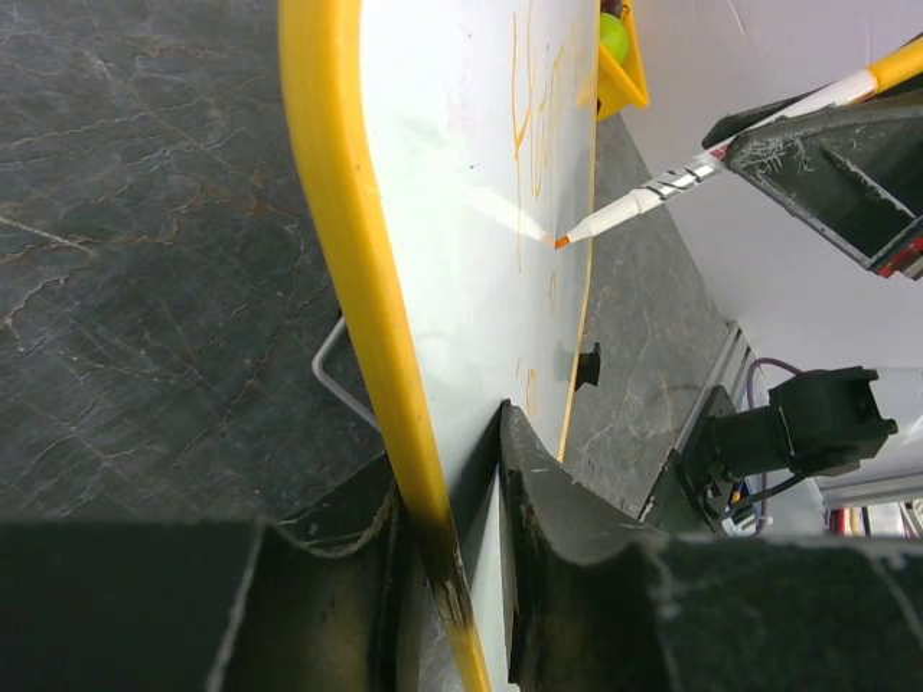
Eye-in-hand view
What's the spacing between the jaw tips and the marker near (902, 65)?
Something like 211 mm.
